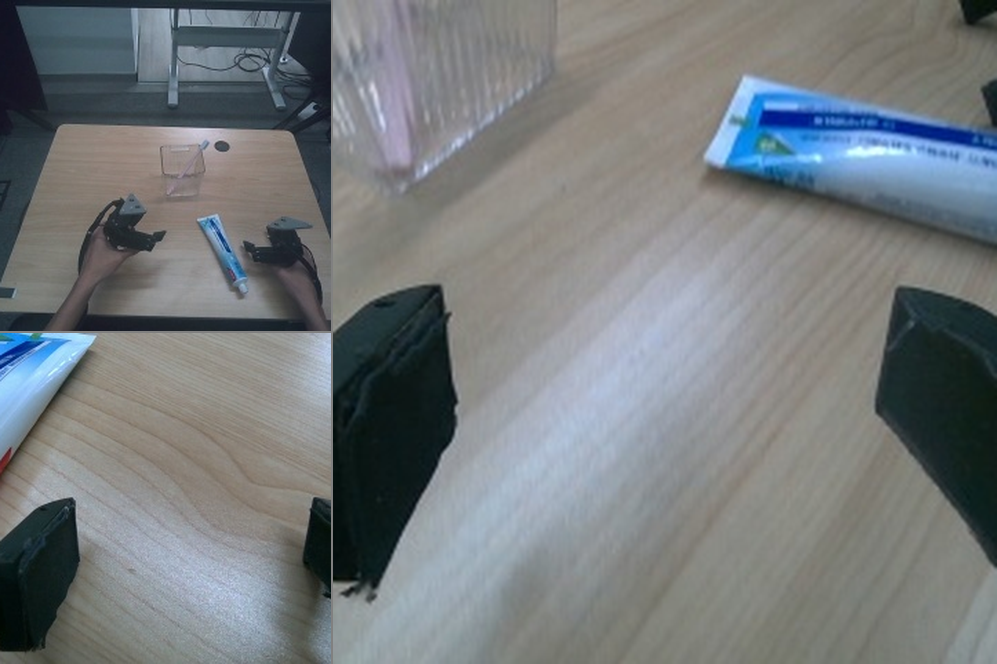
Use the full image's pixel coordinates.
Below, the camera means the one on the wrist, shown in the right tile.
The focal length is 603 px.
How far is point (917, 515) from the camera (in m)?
0.174
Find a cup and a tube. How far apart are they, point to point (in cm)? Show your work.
Cup: at (384, 73), depth ≈ 18.4 cm
Tube: at (968, 172), depth ≈ 20.9 cm
Difference across the image ≈ 19.6 cm
Depth difference = 20.9 - 18.4 = 2.5 cm
Straight-line distance = sqrt(difference across the image^2 + depth difference^2) = sqrt(19.6^2 + 2.5^2) = 19.8 cm
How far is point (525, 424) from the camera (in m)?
0.179
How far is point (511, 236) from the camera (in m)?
0.214
